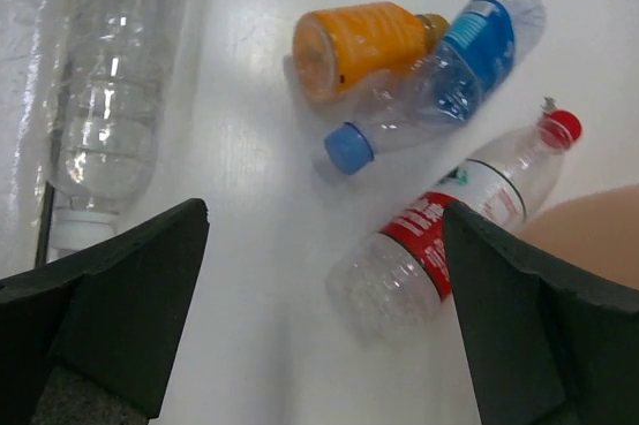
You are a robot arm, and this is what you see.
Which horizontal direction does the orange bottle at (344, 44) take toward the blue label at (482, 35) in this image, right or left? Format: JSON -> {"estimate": "right"}
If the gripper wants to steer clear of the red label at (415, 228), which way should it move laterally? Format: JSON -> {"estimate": "left"}
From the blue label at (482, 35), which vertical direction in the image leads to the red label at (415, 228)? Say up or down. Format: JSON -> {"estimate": "down"}
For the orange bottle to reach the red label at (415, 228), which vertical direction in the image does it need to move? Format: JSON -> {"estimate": "down"}
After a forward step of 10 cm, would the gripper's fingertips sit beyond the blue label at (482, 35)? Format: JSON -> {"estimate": false}
